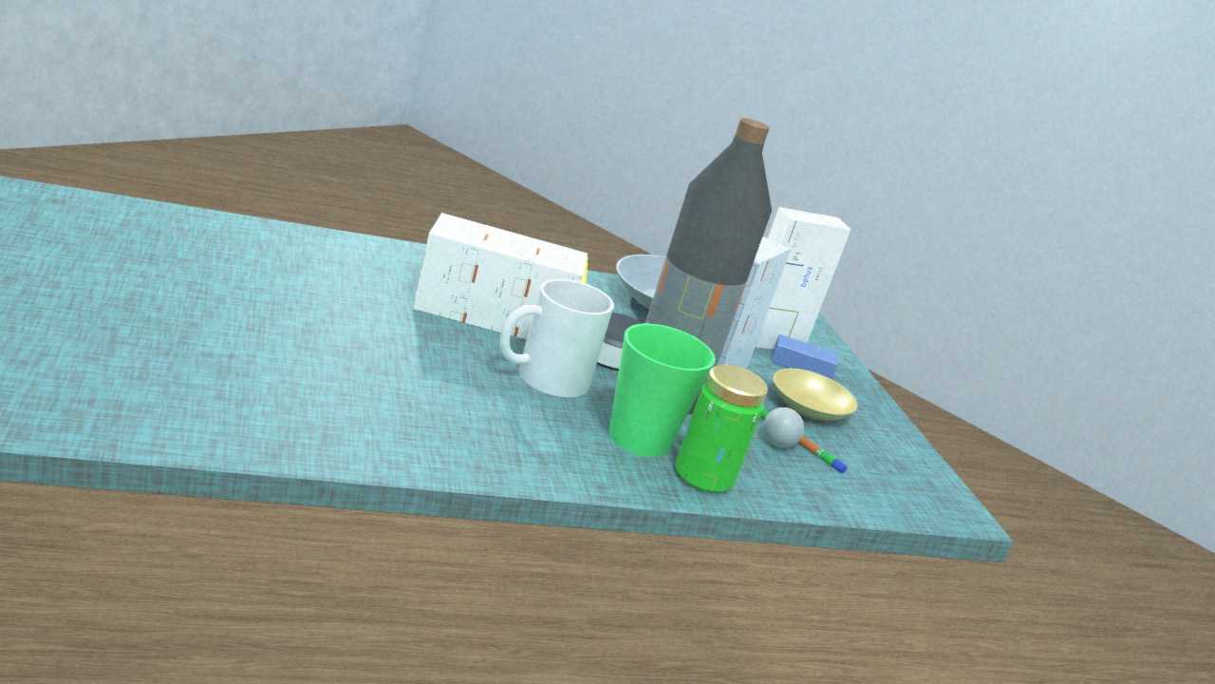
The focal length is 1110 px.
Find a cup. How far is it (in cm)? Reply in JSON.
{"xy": [656, 387], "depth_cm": 103.8}
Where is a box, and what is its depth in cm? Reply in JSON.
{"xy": [802, 273], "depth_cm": 135.8}
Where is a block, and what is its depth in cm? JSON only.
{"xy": [804, 356], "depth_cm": 135.6}
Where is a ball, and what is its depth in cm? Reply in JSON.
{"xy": [783, 427], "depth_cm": 114.8}
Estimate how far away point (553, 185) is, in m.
4.219
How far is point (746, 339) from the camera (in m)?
1.282
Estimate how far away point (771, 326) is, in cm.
138.5
